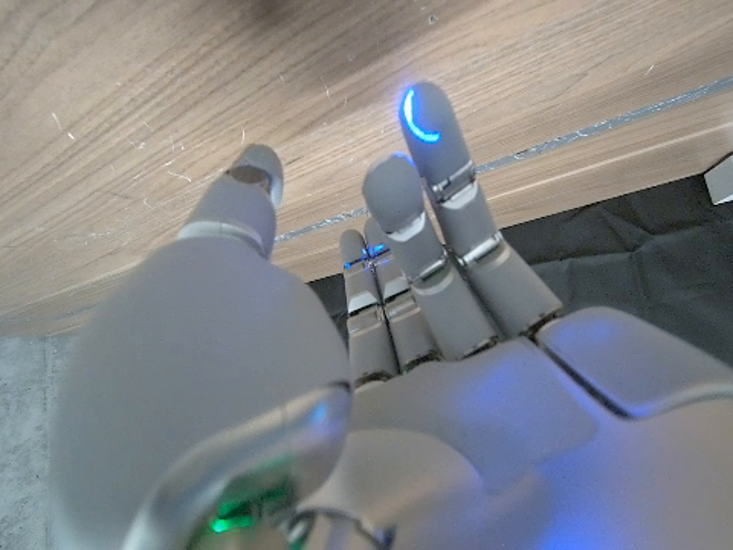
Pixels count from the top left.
How far from the camera would you say pixel (258,141) is? In centimetres, please. Answer in JSON. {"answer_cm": 24.2}
Depth reading at pixel (16,333)? In centimetres, please. Answer in JSON. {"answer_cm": 72.3}
Am I right that pixel (353,61) is closer to the camera than pixel (35,252), or not? Answer in JSON. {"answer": true}
What is the depth value of pixel (69,78)? In centimetres, please. Answer in JSON. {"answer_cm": 17.3}
Give the depth of pixel (565,52) relative to the camera. In centimetres, please. Answer in JSON. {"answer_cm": 20.5}
what depth is pixel (17,523) at
In centimetres, please. Answer in JSON. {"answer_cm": 73.5}
Tell me how far it is between pixel (17,523) and pixel (16,333). In centimetres, please. Answer in JSON. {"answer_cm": 37.1}
